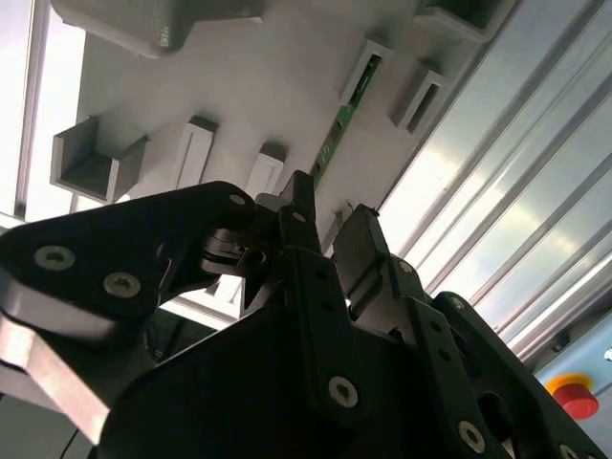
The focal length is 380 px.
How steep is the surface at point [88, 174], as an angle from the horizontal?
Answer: about 82°
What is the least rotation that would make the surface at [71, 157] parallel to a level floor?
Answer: about 87°
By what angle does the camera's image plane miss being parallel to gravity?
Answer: about 59°
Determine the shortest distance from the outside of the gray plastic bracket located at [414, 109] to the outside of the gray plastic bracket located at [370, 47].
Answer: about 2.2 centimetres
